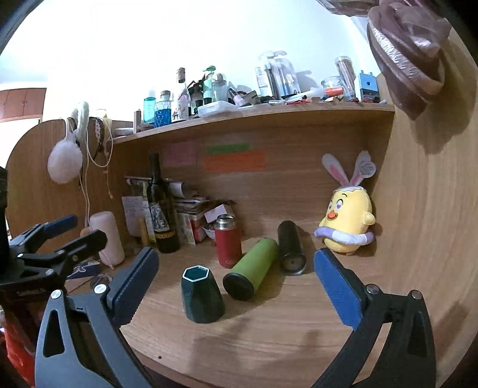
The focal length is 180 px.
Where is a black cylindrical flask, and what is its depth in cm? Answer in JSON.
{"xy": [290, 247], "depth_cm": 39.4}
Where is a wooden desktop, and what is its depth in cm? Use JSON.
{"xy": [269, 334], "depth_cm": 23.0}
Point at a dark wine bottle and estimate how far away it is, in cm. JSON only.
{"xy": [161, 215], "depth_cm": 49.5}
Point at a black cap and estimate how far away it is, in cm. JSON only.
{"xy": [239, 286], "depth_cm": 31.3}
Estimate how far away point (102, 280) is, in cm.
35.6
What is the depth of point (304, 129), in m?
0.503
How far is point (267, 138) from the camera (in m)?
0.546
